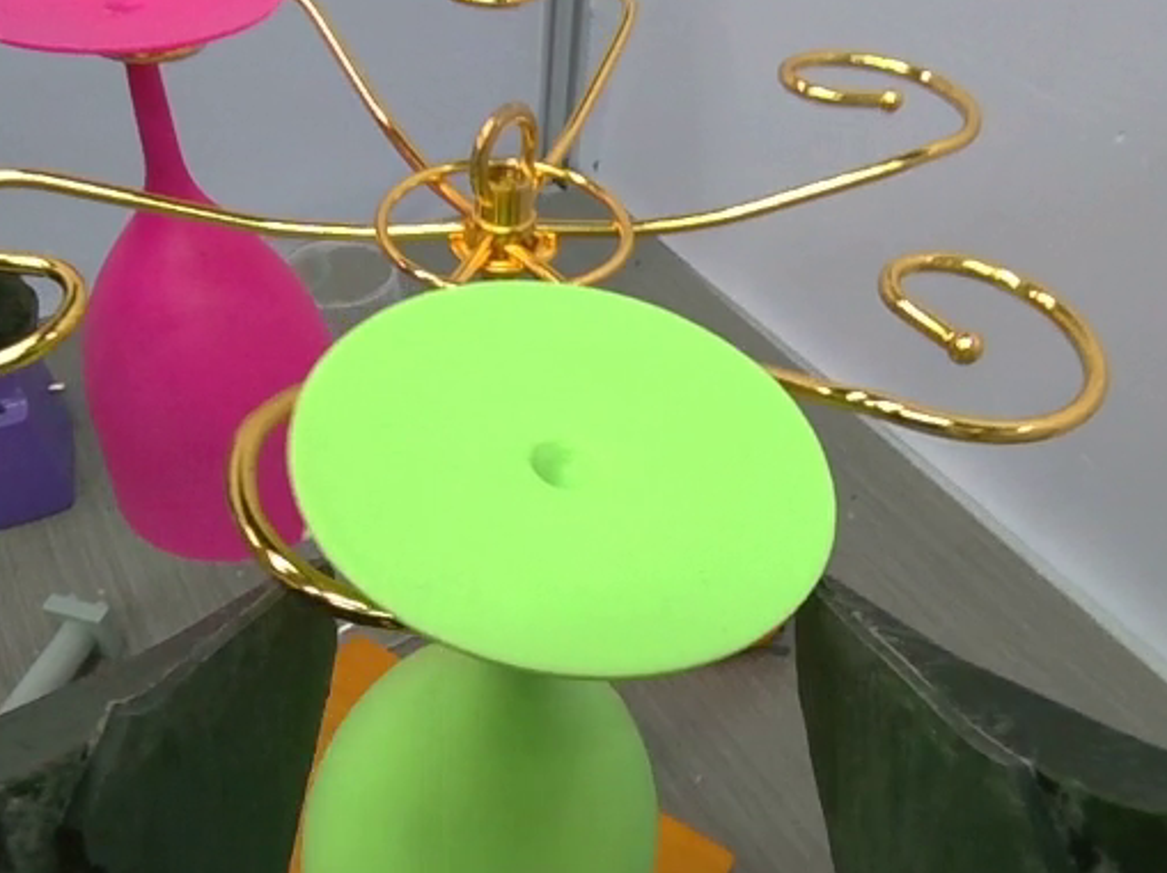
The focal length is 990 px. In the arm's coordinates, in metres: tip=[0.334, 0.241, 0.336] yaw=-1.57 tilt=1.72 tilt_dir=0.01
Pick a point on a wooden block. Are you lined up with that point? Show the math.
Wooden block: pixel (695, 862)
Going straight down, the gripper lands at: (556, 593)
Offset right in the image ≈ 0.086 m
Offset up in the image ≈ 0.111 m (measured parallel to the ground, though from here the point appears below the landing spot)
Image right, in the arm's axes = (cos(yaw), sin(yaw)) = (cos(-1.57), sin(-1.57)) = (0.001, -1.000)
Image up, in the arm's axes = (-sin(yaw), cos(yaw)) = (1.000, 0.001)
Move = offset right · image right + offset up · image up = 0.086 · (0.001, -1.000) + 0.111 · (1.000, 0.001) = (0.111, -0.086) m
Goal = tip + move = (0.334, 0.241) + (0.111, -0.086) = (0.445, 0.155) m
Distance to move = √(0.111² + (-0.086)²) = 0.140 m
Lined up (within 0.02 m)? 0.140 ≥ 0.02, so no
